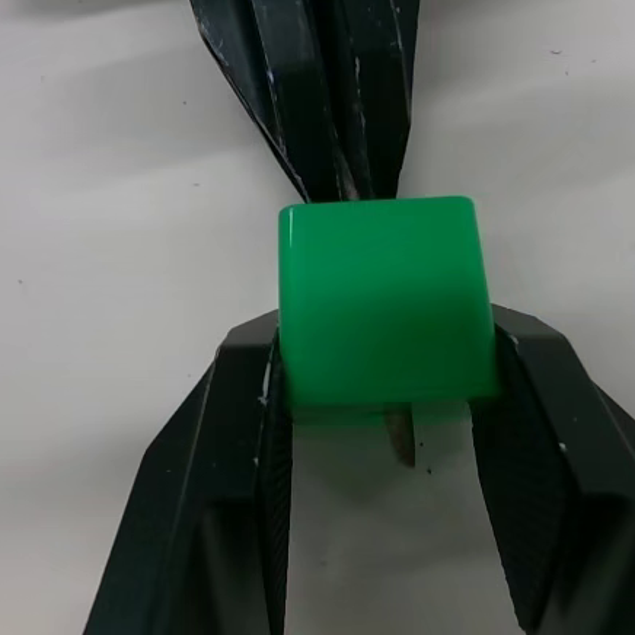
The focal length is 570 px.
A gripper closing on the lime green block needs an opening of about 1 inch.
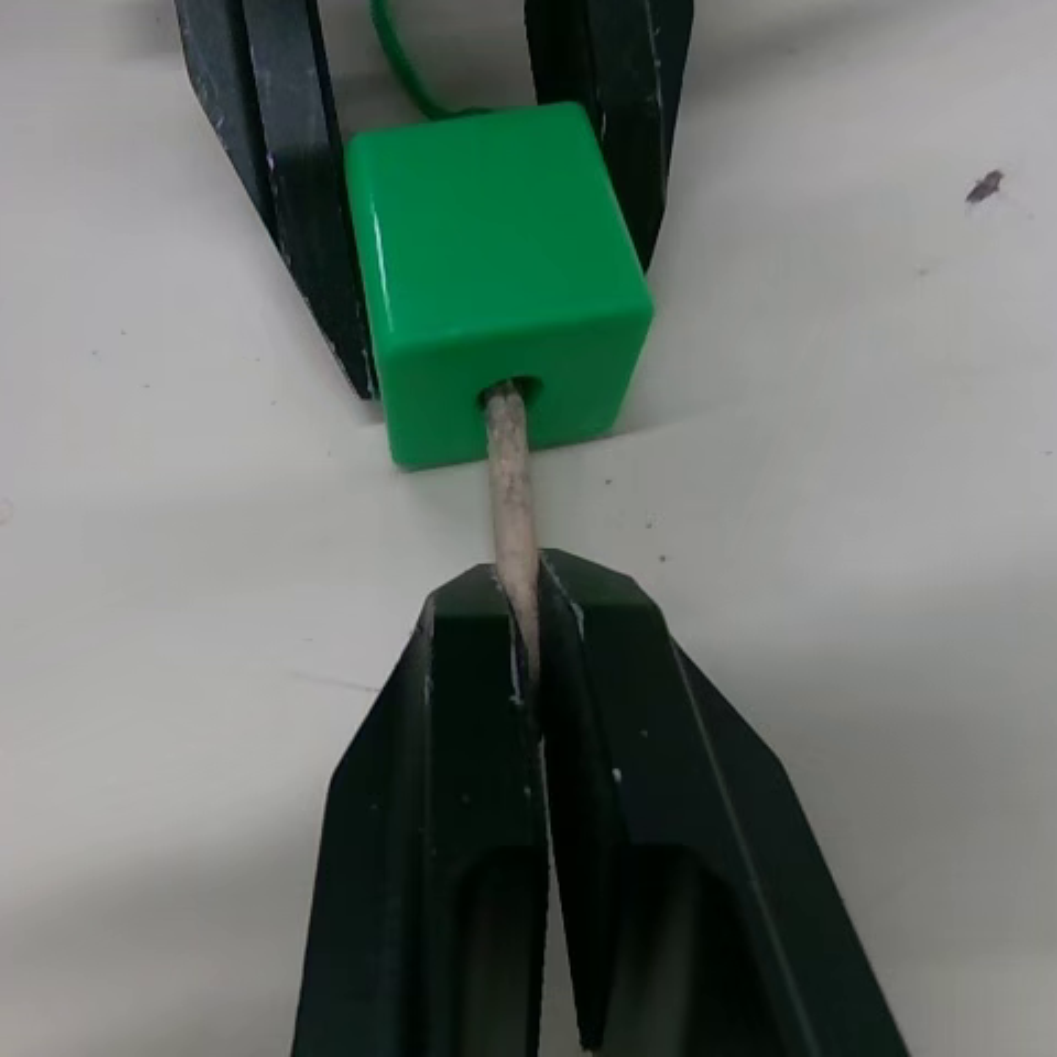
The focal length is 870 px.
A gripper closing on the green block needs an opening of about 1 inch.
